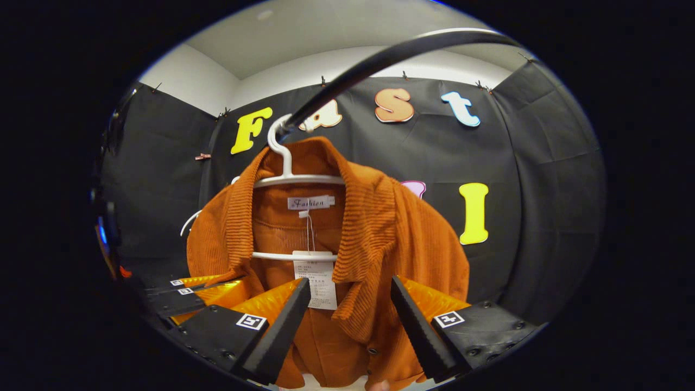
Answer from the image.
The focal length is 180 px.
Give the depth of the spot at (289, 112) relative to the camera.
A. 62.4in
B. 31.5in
B.
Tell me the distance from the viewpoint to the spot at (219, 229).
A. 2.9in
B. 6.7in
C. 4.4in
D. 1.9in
B.
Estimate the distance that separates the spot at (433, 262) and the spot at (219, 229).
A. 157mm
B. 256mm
B.
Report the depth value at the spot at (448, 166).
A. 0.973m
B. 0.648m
B.
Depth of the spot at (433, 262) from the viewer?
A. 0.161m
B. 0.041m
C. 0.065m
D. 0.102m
A.
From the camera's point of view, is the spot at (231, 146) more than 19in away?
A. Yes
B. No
A.
